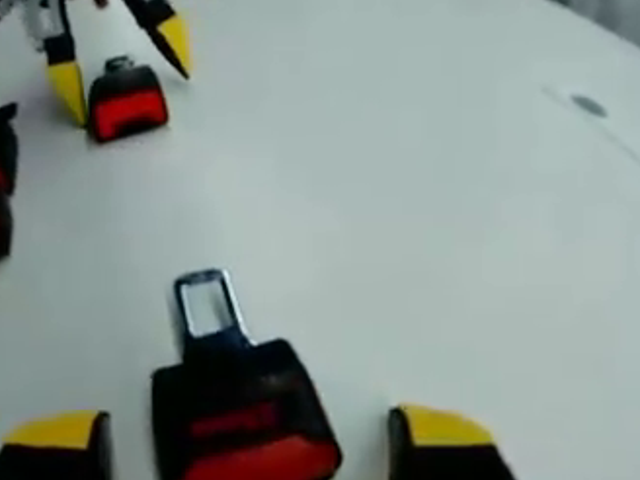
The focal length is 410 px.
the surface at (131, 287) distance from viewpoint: 162 mm
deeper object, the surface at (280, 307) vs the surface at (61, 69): the surface at (61, 69)
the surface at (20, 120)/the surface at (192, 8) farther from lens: the surface at (192, 8)
